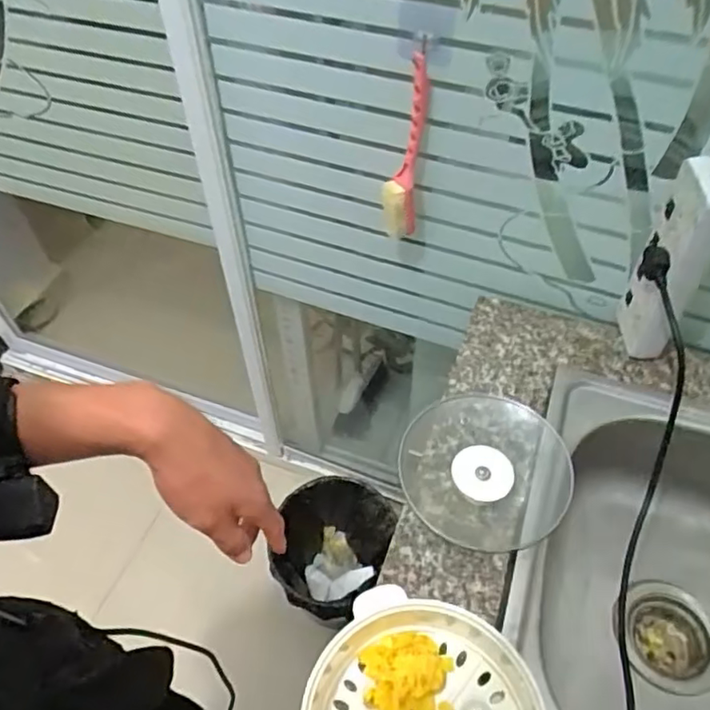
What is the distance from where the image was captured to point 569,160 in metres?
0.629

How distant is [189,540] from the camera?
3.489 feet

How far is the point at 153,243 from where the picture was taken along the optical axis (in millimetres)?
1948

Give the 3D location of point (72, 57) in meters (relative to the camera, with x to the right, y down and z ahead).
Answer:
(-0.401, -0.422, 0.842)

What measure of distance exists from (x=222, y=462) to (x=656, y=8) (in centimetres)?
49.9

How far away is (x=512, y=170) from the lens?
2.209 feet

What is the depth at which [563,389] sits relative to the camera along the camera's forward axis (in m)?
0.665

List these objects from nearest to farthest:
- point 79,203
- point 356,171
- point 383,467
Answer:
point 356,171, point 79,203, point 383,467

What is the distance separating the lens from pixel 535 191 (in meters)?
0.684

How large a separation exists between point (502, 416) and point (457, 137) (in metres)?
0.315

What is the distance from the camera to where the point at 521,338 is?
70.8 cm

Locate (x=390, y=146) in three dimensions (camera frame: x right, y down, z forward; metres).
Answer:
(0.042, -0.246, 0.702)

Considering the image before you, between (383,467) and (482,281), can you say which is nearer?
(482,281)

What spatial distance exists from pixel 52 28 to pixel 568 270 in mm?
764

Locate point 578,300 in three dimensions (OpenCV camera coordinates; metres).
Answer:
(0.285, -0.070, 0.757)

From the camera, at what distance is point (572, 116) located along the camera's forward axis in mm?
592

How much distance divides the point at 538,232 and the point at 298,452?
0.904m

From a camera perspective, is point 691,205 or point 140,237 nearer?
point 691,205

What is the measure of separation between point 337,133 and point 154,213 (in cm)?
45.4

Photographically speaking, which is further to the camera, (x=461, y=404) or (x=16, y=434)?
(x=461, y=404)

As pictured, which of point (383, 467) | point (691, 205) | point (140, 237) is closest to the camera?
point (691, 205)

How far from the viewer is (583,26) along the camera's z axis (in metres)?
0.528

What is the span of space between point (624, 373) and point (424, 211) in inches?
12.11
